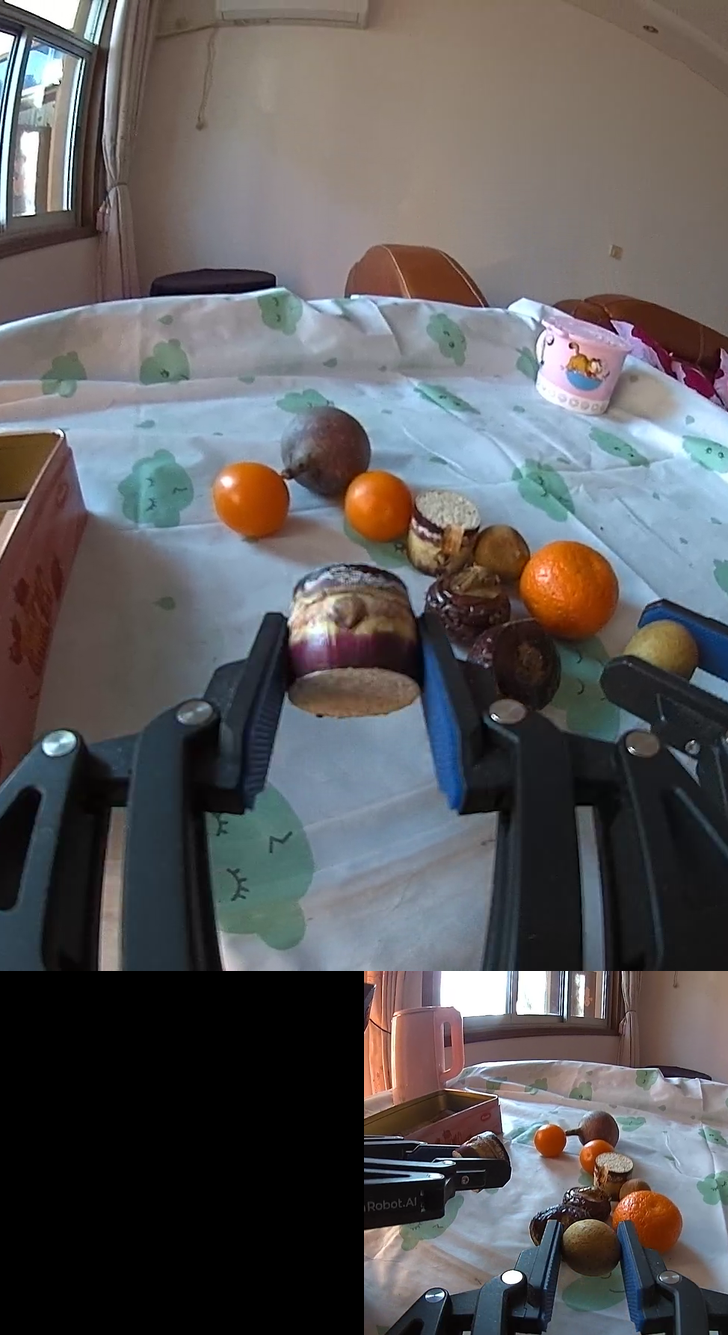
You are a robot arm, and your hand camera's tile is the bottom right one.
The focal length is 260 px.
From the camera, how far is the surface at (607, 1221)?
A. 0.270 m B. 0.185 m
B
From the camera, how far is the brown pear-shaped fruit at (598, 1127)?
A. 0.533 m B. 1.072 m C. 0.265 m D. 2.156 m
C
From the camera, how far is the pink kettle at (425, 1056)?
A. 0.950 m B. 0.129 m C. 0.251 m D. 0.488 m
D
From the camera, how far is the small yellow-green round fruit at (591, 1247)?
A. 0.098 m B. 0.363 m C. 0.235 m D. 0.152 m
A
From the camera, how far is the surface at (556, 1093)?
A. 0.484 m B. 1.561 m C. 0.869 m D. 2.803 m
A
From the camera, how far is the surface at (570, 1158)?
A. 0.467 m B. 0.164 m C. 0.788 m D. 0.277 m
D
